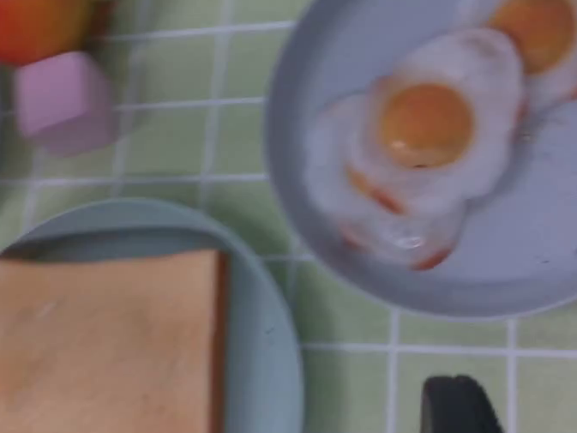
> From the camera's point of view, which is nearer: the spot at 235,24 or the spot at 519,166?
the spot at 519,166
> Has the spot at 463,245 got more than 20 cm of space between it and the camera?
yes
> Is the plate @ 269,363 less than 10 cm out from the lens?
no
